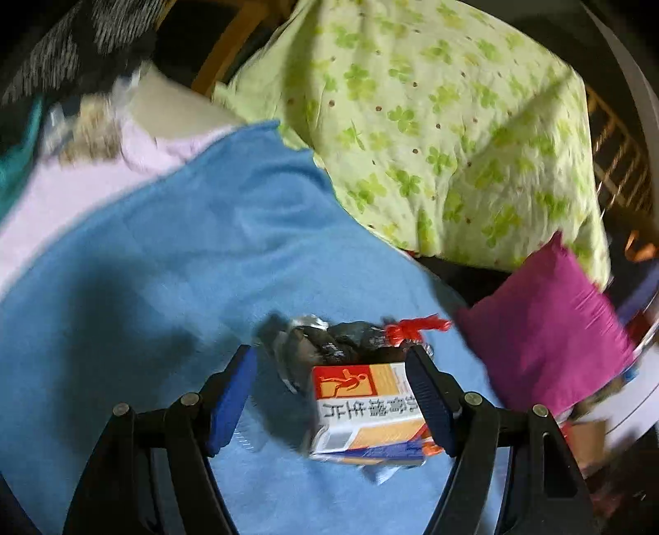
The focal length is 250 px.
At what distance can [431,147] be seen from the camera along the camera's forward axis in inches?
29.73

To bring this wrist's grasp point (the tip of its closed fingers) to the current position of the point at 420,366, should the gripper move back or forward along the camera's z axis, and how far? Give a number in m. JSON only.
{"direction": "back", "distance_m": 0.035}

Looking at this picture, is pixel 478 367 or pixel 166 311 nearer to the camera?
pixel 166 311

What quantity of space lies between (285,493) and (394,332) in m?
0.22

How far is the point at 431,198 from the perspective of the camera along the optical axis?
810 mm

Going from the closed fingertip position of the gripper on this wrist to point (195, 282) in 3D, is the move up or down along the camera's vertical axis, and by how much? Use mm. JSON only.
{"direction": "up", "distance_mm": 35}

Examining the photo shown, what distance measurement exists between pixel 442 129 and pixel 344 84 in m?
0.38

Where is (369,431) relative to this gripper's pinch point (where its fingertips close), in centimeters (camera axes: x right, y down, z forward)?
(2.5, 5.7, 0.4)

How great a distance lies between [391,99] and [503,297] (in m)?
0.69

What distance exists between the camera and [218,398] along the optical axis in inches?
2.90

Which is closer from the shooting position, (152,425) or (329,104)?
(152,425)

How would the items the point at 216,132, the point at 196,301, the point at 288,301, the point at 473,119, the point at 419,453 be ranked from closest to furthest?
the point at 419,453 < the point at 196,301 < the point at 288,301 < the point at 216,132 < the point at 473,119

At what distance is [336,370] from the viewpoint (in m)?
0.16

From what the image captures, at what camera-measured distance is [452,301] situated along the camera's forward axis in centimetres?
68.6

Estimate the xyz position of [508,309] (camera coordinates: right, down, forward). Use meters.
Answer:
(0.405, 0.059, 0.464)

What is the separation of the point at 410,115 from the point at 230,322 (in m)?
0.86

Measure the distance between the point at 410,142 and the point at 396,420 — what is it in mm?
866

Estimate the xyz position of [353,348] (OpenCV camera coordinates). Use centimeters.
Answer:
(2.1, 5.6, 21.1)

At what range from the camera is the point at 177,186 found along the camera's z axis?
299 millimetres

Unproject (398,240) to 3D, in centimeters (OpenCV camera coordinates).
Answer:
(22.5, -13.7, 78.7)

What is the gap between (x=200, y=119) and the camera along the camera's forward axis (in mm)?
404

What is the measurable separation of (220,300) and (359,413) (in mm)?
162

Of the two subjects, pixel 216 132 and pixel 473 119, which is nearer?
pixel 216 132

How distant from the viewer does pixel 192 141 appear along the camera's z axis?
1.151 feet

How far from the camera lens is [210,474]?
0.05 metres

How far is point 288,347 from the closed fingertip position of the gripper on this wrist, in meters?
0.09

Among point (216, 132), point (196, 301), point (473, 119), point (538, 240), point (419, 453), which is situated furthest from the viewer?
point (473, 119)
